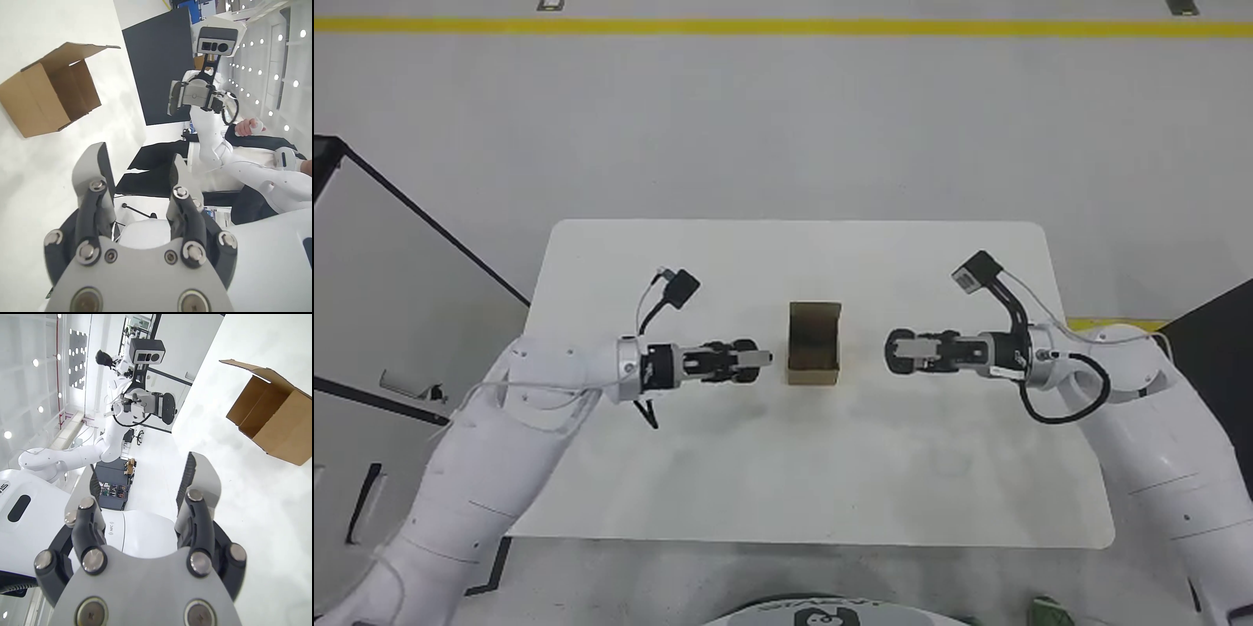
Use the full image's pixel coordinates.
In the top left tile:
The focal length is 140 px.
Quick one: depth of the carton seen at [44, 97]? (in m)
0.151
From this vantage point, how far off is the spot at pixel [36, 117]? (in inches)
6.8
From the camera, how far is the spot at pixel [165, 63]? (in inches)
40.0
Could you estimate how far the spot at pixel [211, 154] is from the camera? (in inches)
22.8
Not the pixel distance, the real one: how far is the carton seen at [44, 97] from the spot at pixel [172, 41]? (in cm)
107.8
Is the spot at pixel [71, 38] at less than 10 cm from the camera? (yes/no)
No
